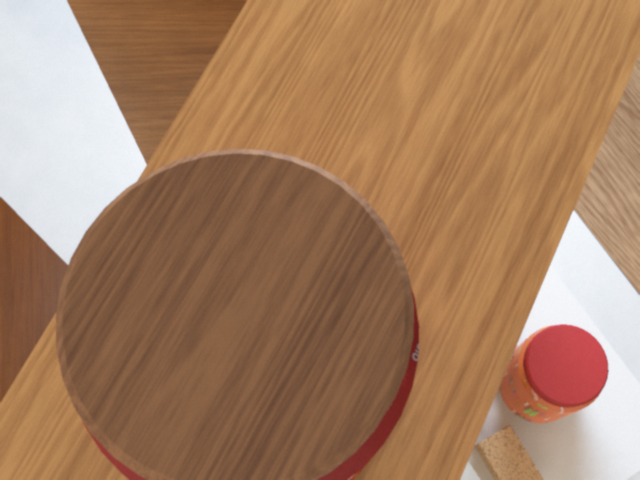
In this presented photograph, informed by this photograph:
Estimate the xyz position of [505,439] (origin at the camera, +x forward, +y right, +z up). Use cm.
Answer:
(85.9, 19.4, -20.9)

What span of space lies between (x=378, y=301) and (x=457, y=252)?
0.512 feet

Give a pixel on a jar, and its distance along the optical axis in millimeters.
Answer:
(554,373), 785 millimeters

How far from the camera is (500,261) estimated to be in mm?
312

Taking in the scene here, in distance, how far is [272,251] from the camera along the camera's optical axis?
166mm

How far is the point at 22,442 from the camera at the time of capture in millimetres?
290

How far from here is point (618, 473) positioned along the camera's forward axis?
0.873 metres

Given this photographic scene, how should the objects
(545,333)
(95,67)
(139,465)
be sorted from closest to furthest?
(139,465) → (545,333) → (95,67)

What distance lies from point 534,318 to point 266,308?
809mm

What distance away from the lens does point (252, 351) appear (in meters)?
0.159

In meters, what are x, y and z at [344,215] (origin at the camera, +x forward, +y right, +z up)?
(0.168, 0.005, 0.005)

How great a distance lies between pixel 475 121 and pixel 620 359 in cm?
66.6

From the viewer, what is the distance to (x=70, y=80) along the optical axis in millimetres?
1026

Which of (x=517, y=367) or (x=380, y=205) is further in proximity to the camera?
(x=517, y=367)

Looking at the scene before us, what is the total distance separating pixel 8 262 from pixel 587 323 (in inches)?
26.09

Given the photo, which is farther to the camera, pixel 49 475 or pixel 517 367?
pixel 517 367

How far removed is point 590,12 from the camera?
0.348 metres

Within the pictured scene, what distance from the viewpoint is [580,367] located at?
787 mm
